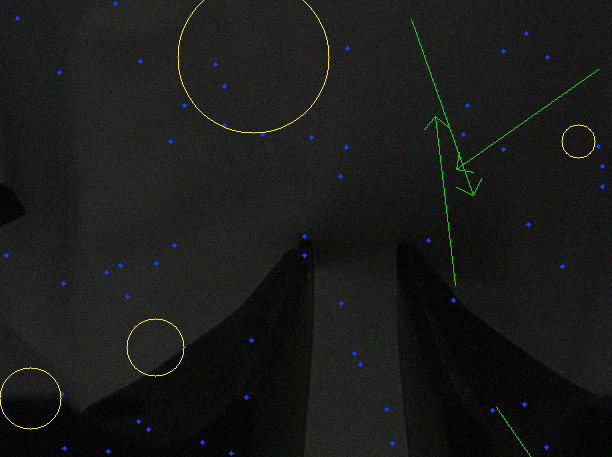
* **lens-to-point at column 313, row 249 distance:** 0.178 m.
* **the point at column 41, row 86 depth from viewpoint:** 0.257 m.
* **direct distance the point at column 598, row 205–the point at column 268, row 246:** 0.081 m.
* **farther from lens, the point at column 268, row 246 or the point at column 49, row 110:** The point at column 49, row 110.
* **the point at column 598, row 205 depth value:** 0.142 m.
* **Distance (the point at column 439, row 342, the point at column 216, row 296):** 0.114 m.
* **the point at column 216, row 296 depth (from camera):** 0.202 m.
